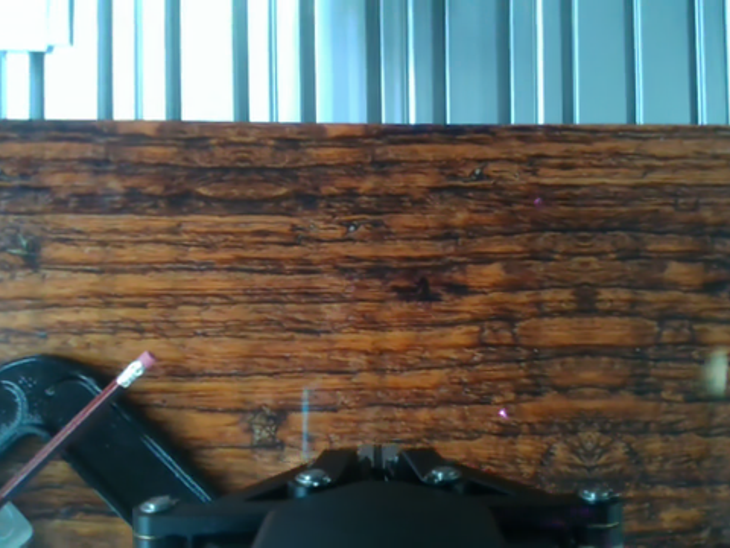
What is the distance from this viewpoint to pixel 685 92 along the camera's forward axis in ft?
1.385

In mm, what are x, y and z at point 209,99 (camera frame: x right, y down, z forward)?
(-94, -105, 418)

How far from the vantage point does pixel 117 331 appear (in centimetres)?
41.4

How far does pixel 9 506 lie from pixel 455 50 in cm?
35.6

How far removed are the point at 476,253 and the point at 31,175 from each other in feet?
0.882

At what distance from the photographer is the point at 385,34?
1.379 ft

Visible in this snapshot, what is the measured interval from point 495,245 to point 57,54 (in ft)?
0.939

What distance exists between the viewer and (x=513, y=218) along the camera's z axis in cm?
41.8

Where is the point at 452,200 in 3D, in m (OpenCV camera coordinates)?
(0.054, -0.045, 0.417)

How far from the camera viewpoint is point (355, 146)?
1.369ft

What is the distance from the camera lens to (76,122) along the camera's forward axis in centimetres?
41.6

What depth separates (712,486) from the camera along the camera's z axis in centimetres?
41.7

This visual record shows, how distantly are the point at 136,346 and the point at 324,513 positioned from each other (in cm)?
32.8

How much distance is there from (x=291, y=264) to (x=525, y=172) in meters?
0.154

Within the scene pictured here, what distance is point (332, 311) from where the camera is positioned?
0.415 meters

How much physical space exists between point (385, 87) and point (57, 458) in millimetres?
293

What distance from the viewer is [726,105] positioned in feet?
1.386

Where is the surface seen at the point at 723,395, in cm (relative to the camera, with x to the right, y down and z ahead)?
(22.1, 7.4, 41.8)
